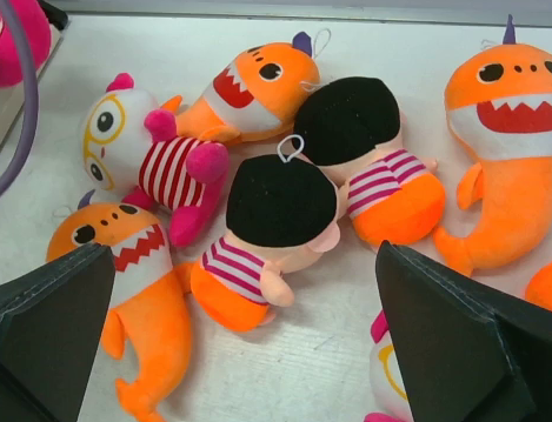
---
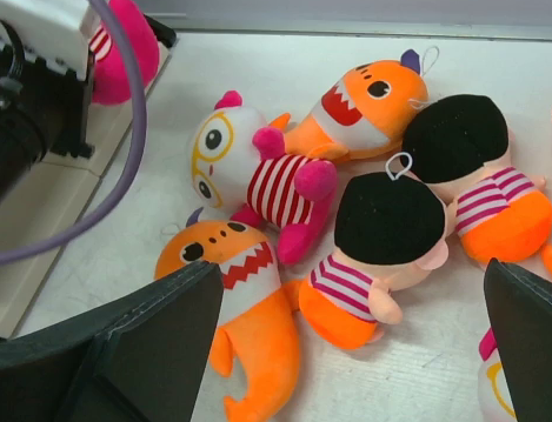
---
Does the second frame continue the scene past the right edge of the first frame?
No
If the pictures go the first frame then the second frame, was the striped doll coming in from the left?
Yes
